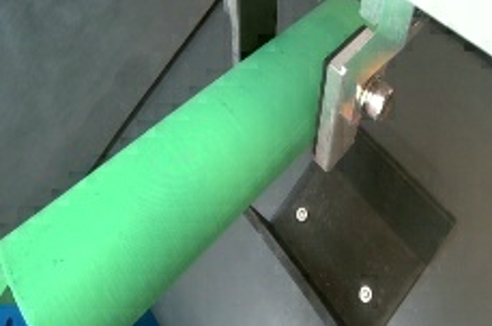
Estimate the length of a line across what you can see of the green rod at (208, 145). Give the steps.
Actual size ≈ 16.3 cm
Edges: (28, 321), (356, 2)
Apparent size = √((356 − 28)² + (321 − 2)²) = 458 px
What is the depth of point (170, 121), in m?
0.124
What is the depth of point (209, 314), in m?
0.327
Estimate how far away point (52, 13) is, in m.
0.373
